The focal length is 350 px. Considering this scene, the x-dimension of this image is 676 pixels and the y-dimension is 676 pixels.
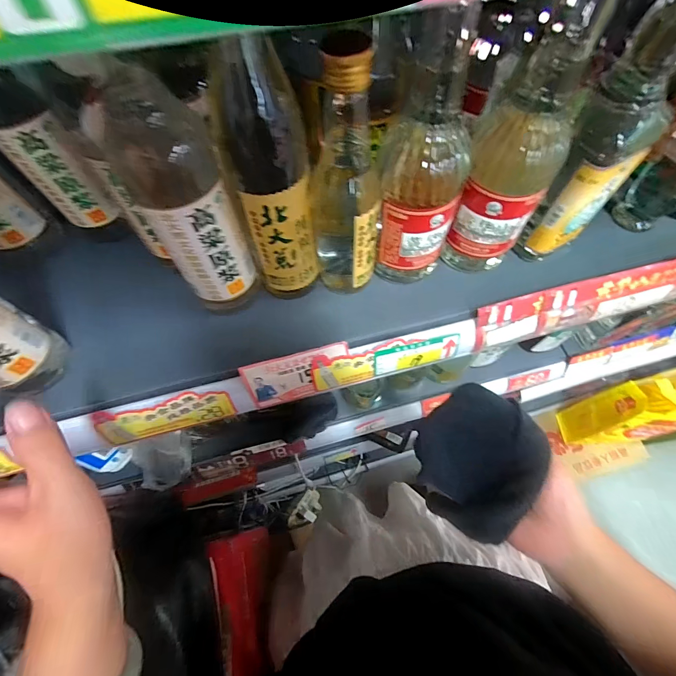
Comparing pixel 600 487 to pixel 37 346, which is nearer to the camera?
pixel 37 346

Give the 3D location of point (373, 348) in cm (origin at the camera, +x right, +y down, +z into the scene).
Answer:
(3.4, 1.0, 33.2)

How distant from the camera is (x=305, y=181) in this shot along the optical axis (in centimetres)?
25.2

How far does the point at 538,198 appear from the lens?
0.951 feet

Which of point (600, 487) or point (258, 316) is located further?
point (600, 487)

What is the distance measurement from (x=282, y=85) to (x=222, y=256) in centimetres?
12.6

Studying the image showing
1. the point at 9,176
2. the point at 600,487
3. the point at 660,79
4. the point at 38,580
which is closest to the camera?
the point at 38,580

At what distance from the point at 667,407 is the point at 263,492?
1188 millimetres

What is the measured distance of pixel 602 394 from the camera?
1058 millimetres

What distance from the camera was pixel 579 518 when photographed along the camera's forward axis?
0.281m

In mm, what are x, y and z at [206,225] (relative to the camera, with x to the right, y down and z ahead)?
(-94, -81, 248)

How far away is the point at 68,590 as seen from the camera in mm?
208

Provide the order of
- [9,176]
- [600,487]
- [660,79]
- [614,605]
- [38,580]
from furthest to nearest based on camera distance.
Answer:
[600,487] → [9,176] → [614,605] → [660,79] → [38,580]

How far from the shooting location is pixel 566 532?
281 millimetres

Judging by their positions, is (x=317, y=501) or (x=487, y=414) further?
(x=317, y=501)

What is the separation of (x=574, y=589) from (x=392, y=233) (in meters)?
0.338

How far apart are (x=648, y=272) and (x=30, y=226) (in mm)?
630

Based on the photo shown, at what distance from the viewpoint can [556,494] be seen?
28.3cm

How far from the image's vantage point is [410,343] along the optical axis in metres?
0.334

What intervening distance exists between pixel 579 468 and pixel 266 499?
1.075 meters

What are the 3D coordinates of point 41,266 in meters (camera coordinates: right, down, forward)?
(-0.326, -0.078, 0.380)

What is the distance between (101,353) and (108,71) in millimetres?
251

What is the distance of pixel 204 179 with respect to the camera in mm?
231
